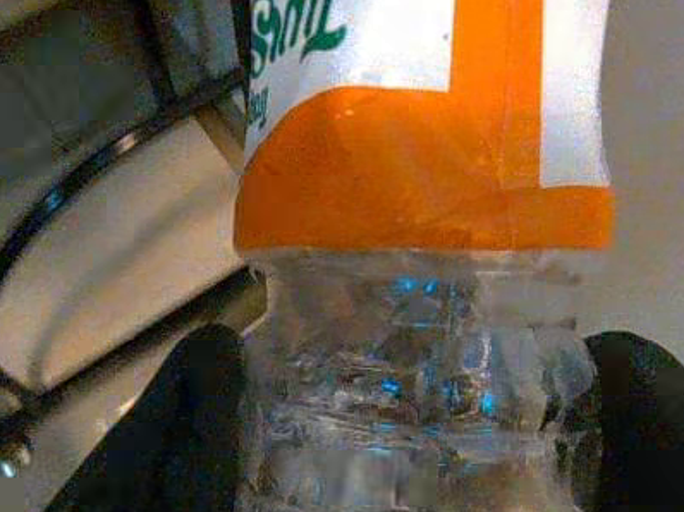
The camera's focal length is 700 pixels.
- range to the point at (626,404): 8 cm
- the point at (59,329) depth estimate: 68 cm
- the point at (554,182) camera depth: 7 cm
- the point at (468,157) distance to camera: 7 cm
